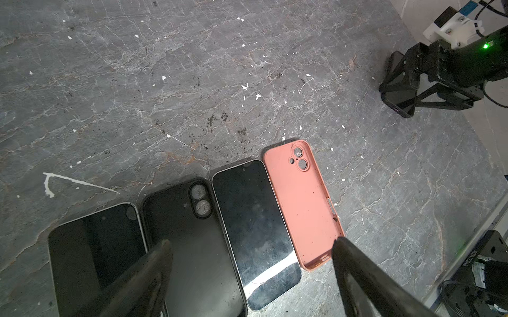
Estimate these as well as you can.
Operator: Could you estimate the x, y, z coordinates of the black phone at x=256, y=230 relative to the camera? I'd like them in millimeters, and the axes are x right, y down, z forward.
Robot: (4, 91, 218)
